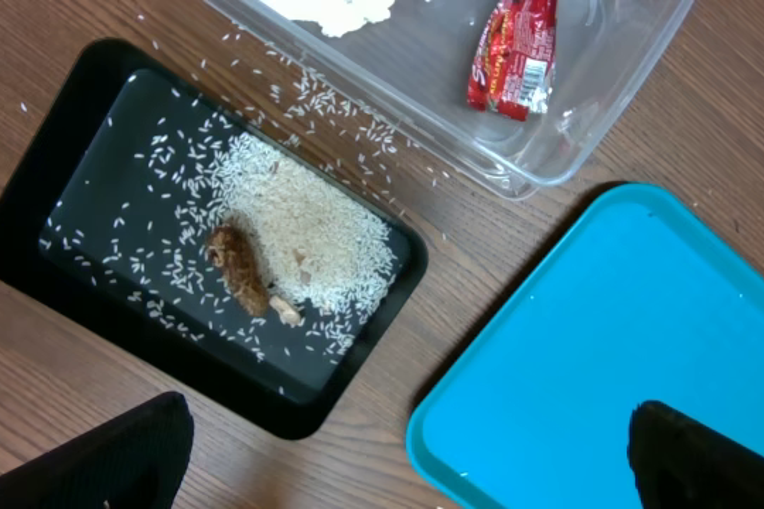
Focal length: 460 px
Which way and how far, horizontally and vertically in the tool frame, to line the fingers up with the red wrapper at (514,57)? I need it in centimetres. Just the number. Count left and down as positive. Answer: [-7.0, -5.6]
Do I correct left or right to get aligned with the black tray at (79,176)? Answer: left
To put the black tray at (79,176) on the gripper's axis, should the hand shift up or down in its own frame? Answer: down
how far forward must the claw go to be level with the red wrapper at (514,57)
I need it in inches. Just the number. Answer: 11.0
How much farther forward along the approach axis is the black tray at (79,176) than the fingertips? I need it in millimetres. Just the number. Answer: 260
